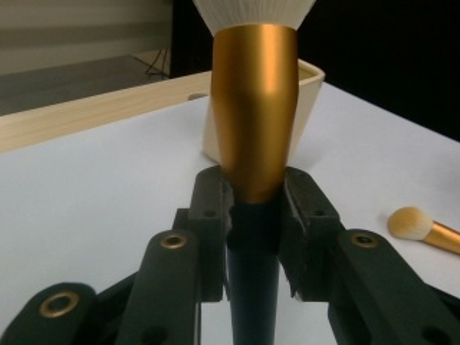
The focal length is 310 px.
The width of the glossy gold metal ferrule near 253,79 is 2.0 cm.
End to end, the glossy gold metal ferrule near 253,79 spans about 4.2 cm.
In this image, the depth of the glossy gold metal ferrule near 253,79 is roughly 7.2 cm.
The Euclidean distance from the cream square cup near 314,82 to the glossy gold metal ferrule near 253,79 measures 21.9 cm.
